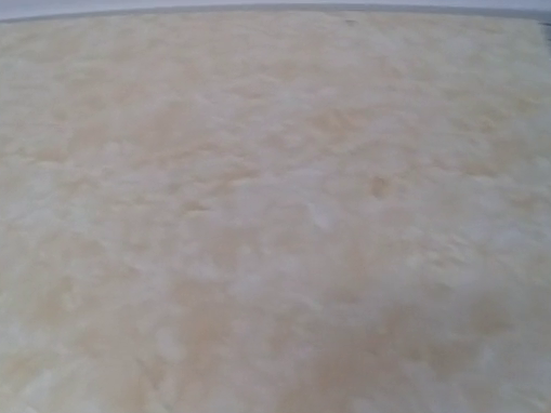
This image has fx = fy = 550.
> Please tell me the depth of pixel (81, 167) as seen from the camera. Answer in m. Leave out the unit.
0.435
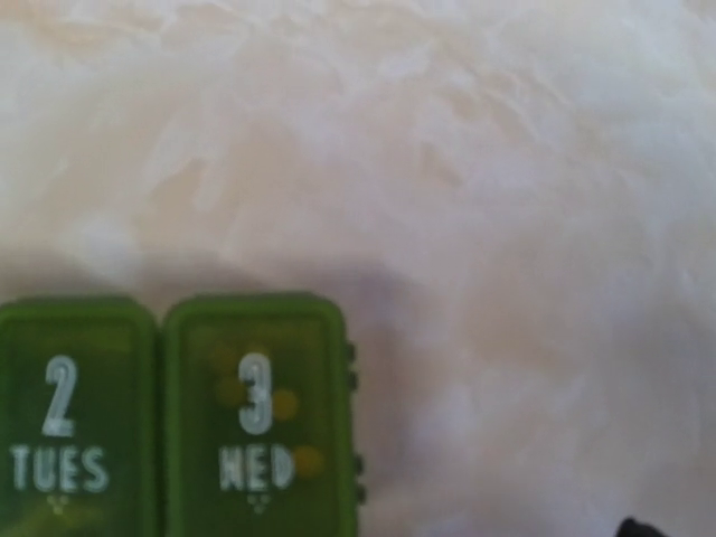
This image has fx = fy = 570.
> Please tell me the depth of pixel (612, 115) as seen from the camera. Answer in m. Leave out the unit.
0.137
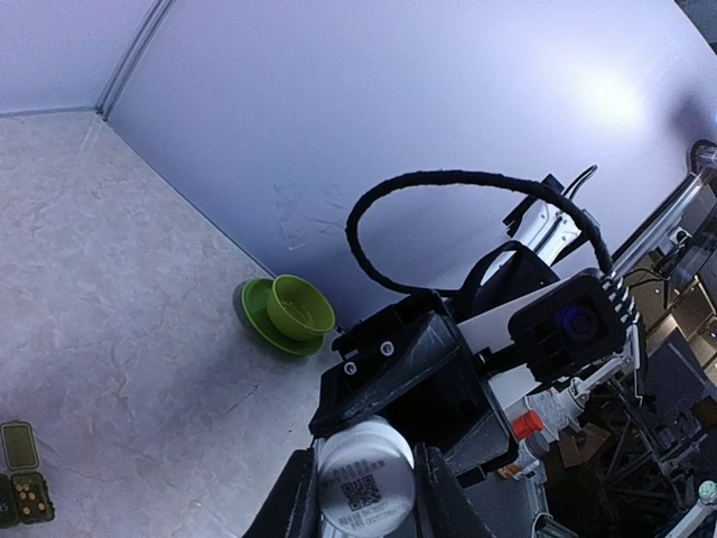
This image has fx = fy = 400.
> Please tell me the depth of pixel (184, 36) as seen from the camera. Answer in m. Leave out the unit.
0.649
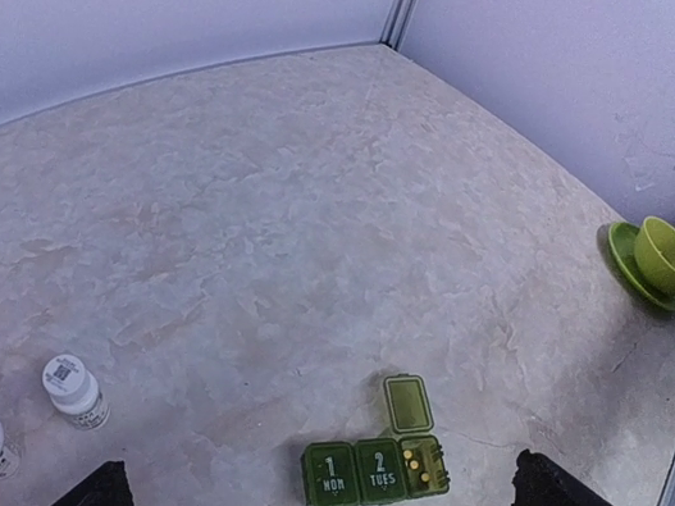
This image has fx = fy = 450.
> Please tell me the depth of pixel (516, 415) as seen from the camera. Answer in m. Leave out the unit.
0.317
